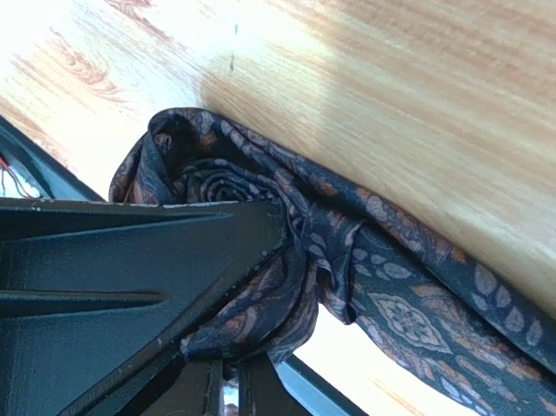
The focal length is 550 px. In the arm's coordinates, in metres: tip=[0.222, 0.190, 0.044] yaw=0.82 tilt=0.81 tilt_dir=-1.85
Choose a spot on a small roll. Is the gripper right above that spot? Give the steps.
Small roll: at (211, 175)
Going straight down, the gripper lands at: (326, 255)
Error right in the picture: about -0.033 m
Error up in the picture: about 0.021 m
Picture right, in the arm's axes = (cos(yaw), sin(yaw)) = (cos(0.82), sin(0.82)) = (0.682, 0.731)
Picture up, in the arm's axes = (-sin(yaw), cos(yaw)) = (-0.731, 0.682)
Move = error right * picture right + error up * picture up = -0.033 * (0.682, 0.731) + 0.021 * (-0.731, 0.682) = (-0.038, -0.010) m
New position = tip + move = (0.222, 0.190) + (-0.038, -0.010) = (0.184, 0.180) m
Distance to move = sqrt((-0.038)^2 + (-0.010)^2) = 0.039 m
Lined up (within 0.02 m)? 0.039 >= 0.02, so no
